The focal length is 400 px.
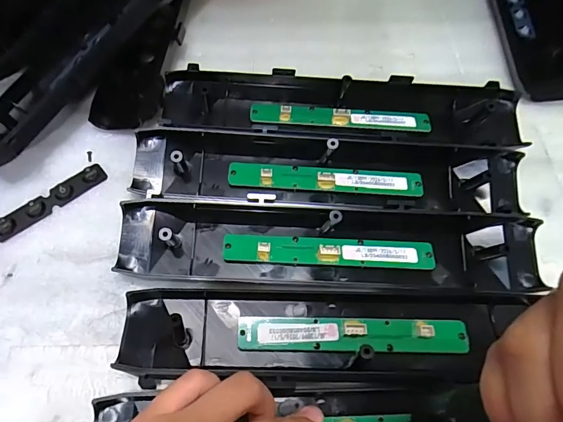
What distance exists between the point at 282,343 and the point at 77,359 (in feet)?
0.402

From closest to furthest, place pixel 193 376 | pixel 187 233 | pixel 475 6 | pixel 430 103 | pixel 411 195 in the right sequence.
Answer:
pixel 193 376 → pixel 187 233 → pixel 411 195 → pixel 430 103 → pixel 475 6

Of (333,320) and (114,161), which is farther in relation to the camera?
(114,161)

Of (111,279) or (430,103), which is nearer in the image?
(111,279)

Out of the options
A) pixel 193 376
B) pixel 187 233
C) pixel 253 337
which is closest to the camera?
pixel 193 376

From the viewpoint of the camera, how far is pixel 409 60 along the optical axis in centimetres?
35.8

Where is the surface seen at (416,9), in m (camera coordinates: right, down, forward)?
(0.125, -0.188, 0.386)

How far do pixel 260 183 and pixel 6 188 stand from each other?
0.602ft

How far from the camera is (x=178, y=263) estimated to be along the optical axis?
10.26 inches

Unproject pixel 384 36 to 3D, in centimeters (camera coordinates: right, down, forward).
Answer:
(9.1, -15.6, 36.9)

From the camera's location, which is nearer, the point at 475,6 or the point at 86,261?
the point at 86,261

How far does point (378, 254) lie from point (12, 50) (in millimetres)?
292

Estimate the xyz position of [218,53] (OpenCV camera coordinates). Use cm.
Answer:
(-5.6, -13.8, 34.9)

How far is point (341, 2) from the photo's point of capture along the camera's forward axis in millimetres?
376

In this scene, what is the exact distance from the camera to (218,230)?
10.79 inches

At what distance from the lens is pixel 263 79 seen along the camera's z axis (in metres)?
0.321

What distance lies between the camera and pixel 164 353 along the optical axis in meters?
0.232

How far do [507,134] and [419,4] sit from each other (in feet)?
0.510

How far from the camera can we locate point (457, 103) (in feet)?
1.078

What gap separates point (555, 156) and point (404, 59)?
14.2 centimetres

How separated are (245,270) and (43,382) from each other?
5.38 inches

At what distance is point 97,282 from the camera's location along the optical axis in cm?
25.3

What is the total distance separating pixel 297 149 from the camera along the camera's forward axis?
30.3 centimetres
